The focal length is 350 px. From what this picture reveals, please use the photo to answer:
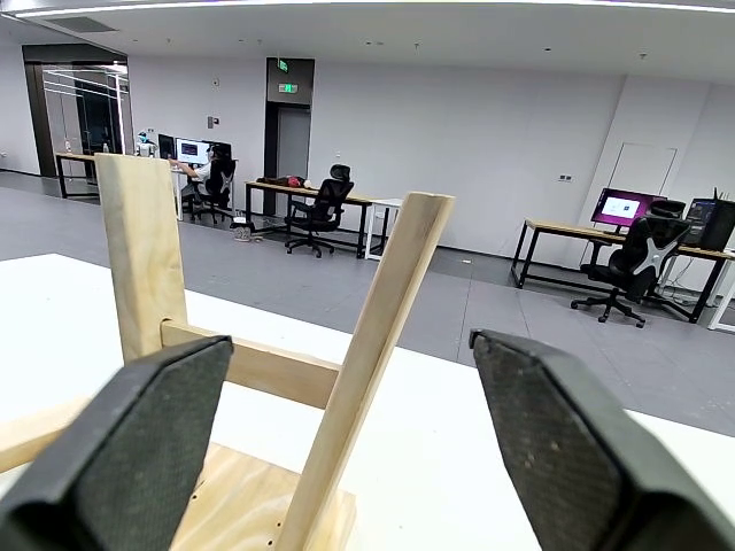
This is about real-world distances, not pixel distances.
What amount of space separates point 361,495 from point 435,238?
0.687 ft

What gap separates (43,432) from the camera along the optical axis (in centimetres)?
27.5

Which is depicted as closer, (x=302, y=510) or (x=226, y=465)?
(x=302, y=510)

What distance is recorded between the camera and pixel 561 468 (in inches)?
2.43

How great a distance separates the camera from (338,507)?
22.9 centimetres

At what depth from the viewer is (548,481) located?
0.214 feet

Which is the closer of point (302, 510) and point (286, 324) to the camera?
point (302, 510)

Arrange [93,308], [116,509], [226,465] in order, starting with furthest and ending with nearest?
[93,308], [226,465], [116,509]

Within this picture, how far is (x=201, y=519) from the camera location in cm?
21.2

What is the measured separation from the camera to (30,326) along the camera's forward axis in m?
0.432

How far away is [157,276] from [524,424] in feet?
0.631

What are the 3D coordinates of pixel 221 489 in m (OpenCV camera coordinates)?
(-0.093, 0.122, 0.233)

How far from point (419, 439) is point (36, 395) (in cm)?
35.8

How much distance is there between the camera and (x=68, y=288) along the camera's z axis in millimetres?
541

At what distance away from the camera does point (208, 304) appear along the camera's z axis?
1.783ft

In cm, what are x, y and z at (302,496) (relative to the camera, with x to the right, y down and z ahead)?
(-3.0, 9.7, 17.8)

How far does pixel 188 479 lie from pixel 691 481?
8.8 centimetres

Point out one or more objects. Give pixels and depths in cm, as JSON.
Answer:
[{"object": "standing legs", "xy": [372, 366], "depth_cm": 15.5}]
